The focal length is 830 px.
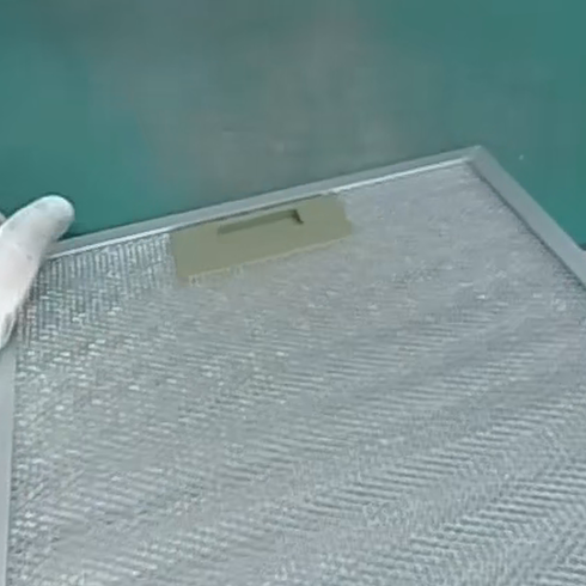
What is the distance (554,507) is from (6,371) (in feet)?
0.741

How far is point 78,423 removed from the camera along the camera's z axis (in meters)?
0.334

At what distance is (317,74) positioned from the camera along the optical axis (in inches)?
17.58

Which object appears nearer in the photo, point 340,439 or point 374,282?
point 340,439

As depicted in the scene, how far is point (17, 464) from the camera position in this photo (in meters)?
0.321

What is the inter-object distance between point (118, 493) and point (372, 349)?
0.368 ft

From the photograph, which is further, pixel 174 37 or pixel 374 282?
pixel 174 37

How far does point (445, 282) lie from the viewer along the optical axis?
363 millimetres

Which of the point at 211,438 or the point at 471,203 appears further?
the point at 471,203

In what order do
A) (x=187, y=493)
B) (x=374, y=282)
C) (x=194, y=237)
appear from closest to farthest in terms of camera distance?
(x=187, y=493) → (x=374, y=282) → (x=194, y=237)

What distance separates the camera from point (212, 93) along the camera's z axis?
1.453ft

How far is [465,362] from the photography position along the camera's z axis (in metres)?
0.325

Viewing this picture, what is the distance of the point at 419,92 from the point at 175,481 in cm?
25.8

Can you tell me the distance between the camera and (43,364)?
35.9cm

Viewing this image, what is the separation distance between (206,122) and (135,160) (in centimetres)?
4.2

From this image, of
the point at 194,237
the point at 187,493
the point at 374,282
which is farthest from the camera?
the point at 194,237

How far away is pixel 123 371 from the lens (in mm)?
353

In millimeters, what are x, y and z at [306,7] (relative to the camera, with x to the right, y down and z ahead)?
(7, -155, 445)

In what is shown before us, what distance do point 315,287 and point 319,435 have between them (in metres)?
0.083

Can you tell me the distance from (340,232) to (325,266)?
2.8cm

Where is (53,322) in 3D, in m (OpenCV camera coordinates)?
(-0.107, 0.013, 0.378)

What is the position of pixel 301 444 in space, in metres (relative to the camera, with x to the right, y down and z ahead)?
(0.004, 0.055, 0.309)

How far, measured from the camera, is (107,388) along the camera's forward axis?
13.64 inches
